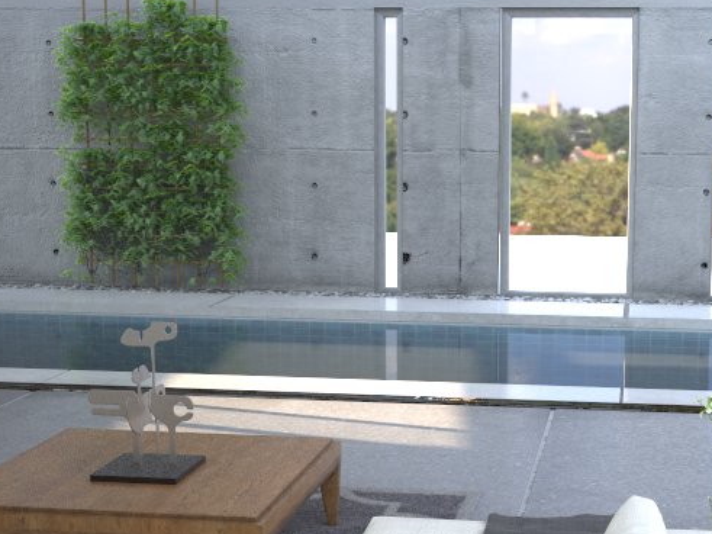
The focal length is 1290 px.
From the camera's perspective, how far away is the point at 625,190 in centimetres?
1092

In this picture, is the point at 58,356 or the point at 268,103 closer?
the point at 58,356

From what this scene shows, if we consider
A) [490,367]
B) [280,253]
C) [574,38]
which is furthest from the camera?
[280,253]

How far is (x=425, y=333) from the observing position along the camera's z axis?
32.1 feet

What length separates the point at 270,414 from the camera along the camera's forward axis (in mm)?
6886

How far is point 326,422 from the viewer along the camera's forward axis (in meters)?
6.67

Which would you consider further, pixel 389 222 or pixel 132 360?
pixel 389 222

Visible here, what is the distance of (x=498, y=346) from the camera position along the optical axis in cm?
919

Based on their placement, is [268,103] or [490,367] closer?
[490,367]

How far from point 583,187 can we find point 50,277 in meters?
4.92

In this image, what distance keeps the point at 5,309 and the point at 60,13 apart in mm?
2699

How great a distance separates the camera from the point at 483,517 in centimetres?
505

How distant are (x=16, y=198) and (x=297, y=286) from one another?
271cm

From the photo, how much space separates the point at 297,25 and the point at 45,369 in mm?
4375

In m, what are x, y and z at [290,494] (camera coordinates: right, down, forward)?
(-0.21, 0.75, 4.27)

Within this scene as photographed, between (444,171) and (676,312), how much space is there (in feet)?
7.82

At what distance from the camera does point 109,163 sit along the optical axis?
11.6 meters

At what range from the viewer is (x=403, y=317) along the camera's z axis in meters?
10.4

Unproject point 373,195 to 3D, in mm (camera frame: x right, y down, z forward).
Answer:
(158, -629, 11333)

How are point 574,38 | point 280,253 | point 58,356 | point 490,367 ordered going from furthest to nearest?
1. point 280,253
2. point 574,38
3. point 58,356
4. point 490,367

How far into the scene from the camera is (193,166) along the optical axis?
11.4 meters

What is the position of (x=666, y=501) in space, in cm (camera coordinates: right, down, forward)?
(128, 97, 521)

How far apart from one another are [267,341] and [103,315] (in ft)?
6.30
